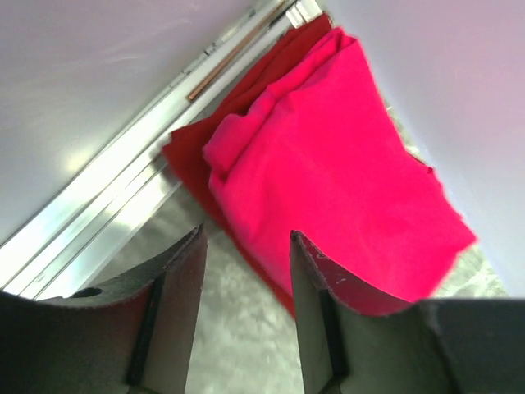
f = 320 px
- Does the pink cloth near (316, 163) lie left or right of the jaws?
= right
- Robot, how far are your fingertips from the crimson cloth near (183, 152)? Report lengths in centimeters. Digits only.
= 10.5
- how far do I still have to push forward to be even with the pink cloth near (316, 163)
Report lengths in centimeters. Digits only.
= 10.0
